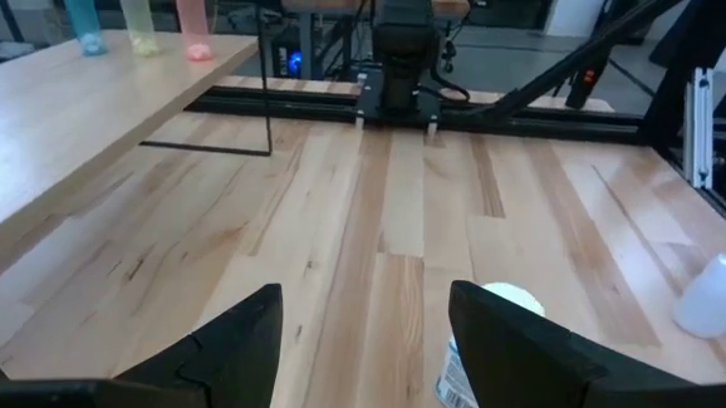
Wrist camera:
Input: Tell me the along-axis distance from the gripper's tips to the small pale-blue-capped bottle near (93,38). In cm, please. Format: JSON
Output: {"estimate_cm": 32.5}
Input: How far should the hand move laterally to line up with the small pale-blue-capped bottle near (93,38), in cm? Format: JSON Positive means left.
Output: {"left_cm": 23.5}
